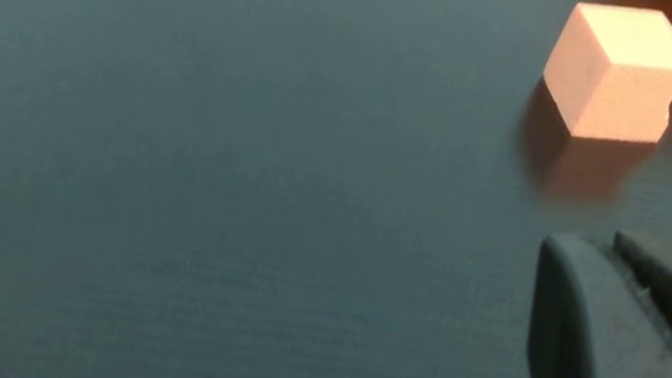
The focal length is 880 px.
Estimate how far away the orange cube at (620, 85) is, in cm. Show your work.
Physical size ≈ 5.1 cm
Edges: (615, 140), (628, 8)
Size in the image = √((628 − 615)² + (140 − 8)²) = 133 px
Depth = focal length × physical size / size in the image = 880 × 5.1 / 133 = 33.7 cm
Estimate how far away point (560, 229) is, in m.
0.298
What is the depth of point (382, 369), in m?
0.246
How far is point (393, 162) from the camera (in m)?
0.310
